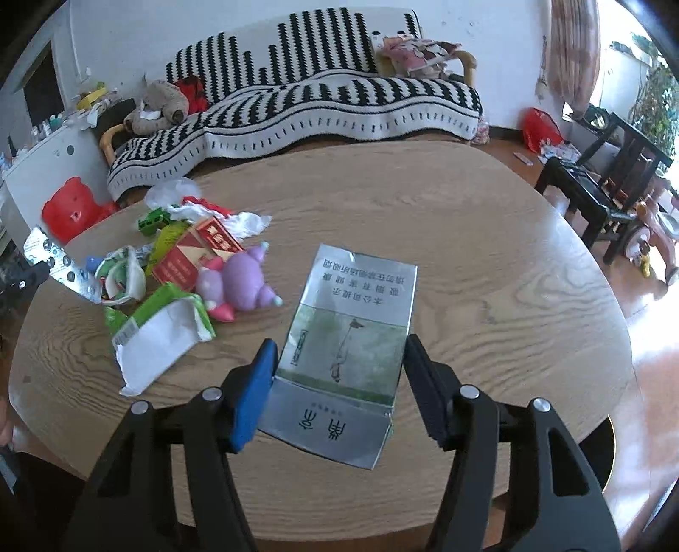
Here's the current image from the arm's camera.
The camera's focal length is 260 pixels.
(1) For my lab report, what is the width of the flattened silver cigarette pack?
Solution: 54 millimetres
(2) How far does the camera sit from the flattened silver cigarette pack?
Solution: 115 millimetres
